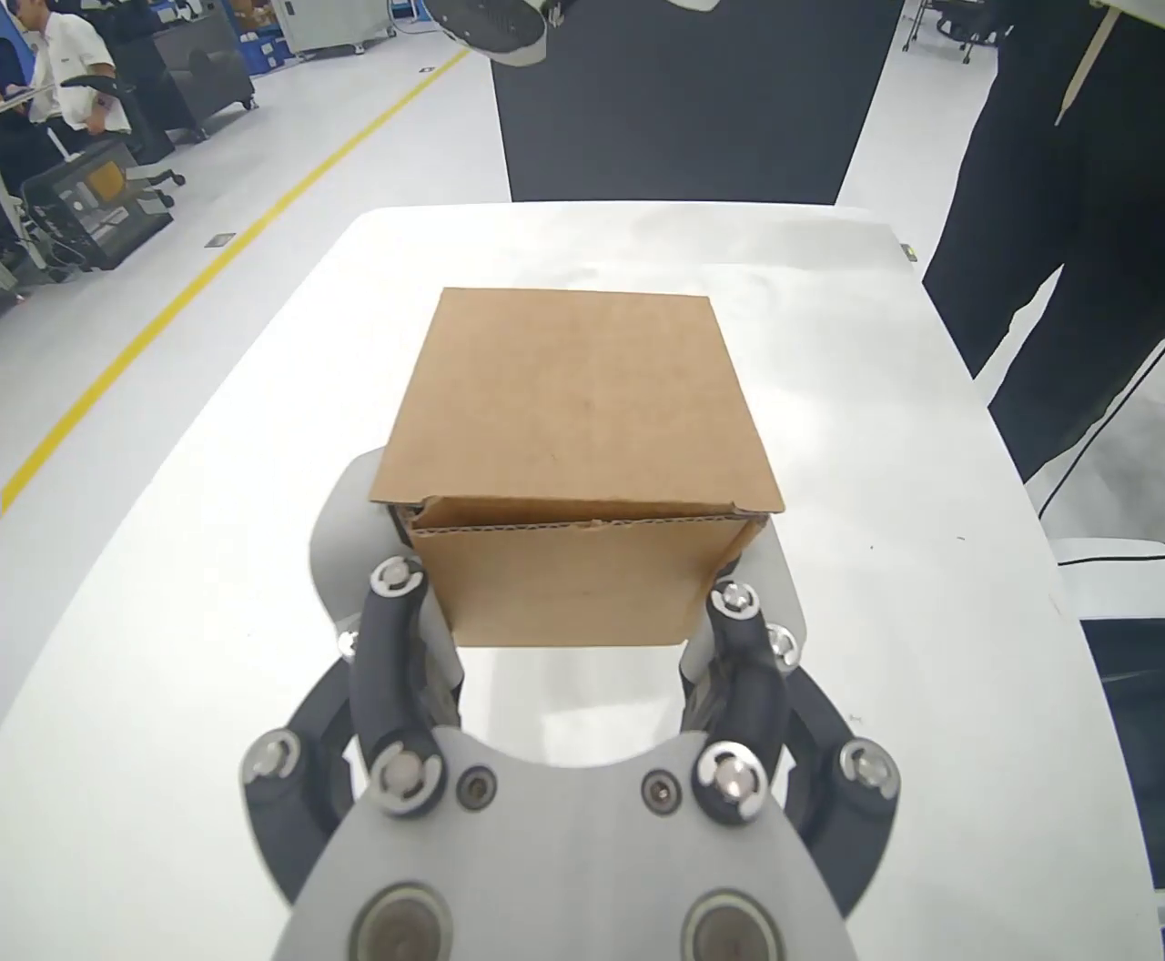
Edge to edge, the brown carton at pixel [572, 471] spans 8.4 centimeters.
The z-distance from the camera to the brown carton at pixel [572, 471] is 9.1 centimeters.
